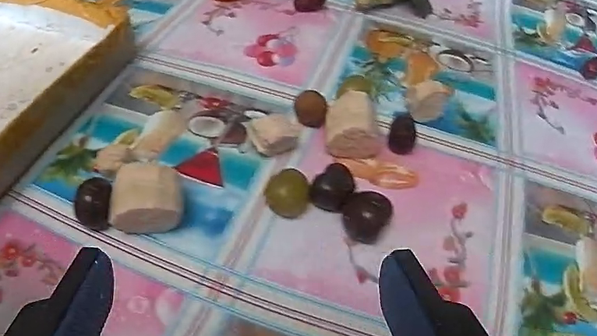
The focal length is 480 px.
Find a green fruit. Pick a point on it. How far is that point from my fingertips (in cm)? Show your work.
Where the fingertips would meet: pixel (245, 262), depth ~ 12.9 cm
Green fruit: pixel (285, 188), depth ~ 25.1 cm
Ahead = object depth - fingertip depth = 25.1 - 12.9 = 12.2 cm
Right of the fingertips ~ 2.2 cm
Down from the fingertips ~ -0.6 cm
Straight-line distance = sqrt(ahead**2 + right**2 + down**2) = sqrt(12.2**2 + 2.2**2 + (-0.6)**2) = 12.4 cm
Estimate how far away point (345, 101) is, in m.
0.287
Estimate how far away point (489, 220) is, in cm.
25.5
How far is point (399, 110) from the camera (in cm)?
32.5
